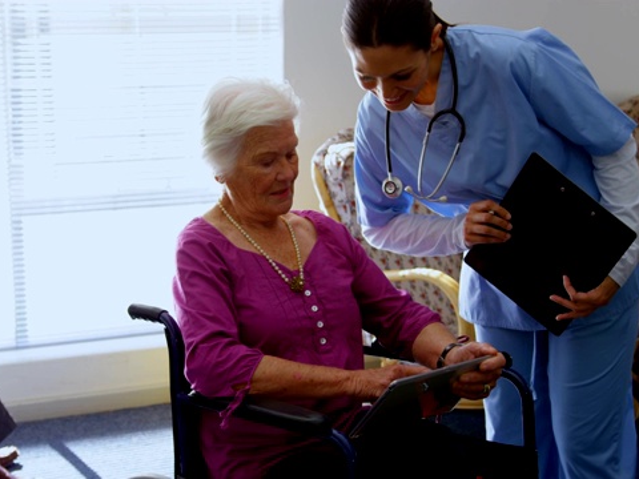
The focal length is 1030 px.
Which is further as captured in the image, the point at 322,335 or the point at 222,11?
the point at 222,11

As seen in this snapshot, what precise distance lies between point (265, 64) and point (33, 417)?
1503 millimetres

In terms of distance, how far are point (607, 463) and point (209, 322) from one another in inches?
34.7

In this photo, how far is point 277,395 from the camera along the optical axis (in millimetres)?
1800

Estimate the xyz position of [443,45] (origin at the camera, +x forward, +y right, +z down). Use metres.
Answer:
(1.97, 0.24, -0.37)

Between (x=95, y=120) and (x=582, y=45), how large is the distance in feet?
6.40

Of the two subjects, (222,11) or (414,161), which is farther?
(222,11)

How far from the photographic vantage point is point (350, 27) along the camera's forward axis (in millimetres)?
1834

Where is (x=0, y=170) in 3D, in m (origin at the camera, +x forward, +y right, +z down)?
(3.51, -1.10, -0.24)

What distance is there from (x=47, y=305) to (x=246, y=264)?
1.91m

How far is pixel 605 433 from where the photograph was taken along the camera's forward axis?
6.87 feet

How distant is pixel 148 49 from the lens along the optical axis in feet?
11.9

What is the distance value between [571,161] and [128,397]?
2.11m

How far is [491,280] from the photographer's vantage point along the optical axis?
2036mm

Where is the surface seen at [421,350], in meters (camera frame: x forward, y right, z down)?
(2.02, 0.20, 0.22)

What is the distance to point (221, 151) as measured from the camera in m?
1.94

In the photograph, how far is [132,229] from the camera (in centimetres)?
372

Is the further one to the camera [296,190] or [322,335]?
[296,190]

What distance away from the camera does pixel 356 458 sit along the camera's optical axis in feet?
5.36

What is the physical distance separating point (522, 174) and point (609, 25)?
2483 mm

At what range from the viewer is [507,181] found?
80.0 inches
